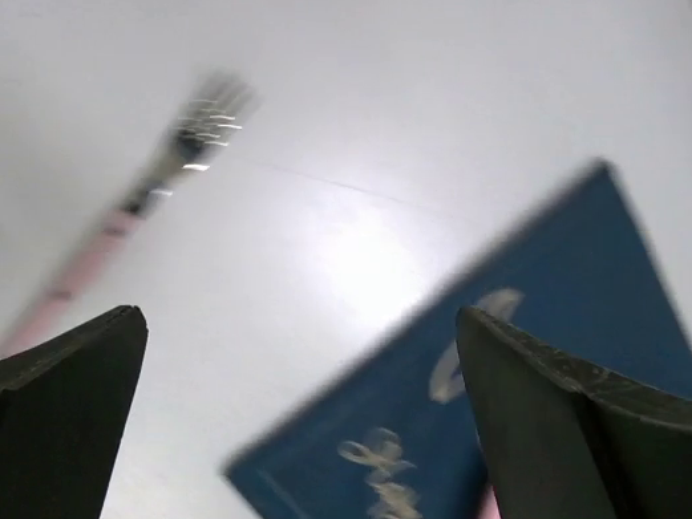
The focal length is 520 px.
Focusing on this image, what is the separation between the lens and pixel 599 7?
1.270ft

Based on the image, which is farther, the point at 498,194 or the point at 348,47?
the point at 498,194

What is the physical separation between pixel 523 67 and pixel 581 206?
0.115 m

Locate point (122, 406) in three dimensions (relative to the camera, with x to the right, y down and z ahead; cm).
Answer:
(-5.8, 3.8, 13.2)

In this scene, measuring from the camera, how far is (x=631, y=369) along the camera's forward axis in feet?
1.482

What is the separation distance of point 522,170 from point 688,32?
7.42 inches

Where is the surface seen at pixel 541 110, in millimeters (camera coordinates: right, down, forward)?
(141, -108, 382)

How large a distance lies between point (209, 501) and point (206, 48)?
0.283m

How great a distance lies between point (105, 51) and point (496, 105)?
0.830 feet

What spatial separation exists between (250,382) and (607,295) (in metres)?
0.294

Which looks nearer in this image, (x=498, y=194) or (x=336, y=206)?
(x=336, y=206)

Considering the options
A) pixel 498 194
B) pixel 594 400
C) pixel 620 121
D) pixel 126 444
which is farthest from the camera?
pixel 620 121

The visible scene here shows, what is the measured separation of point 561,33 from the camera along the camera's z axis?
1.241 ft

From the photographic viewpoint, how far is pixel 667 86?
1.385 ft

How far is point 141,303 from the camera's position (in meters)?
0.301

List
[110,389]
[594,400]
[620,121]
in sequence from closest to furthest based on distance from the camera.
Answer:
[594,400] < [110,389] < [620,121]

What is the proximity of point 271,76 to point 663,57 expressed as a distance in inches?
12.42

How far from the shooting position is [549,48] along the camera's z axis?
37.6 cm

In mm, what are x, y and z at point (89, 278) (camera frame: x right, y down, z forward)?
(-146, 11, 288)

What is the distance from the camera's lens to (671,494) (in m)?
0.062

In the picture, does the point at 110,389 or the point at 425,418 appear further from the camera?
the point at 425,418

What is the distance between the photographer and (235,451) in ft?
1.104

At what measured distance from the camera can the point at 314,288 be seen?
339 mm
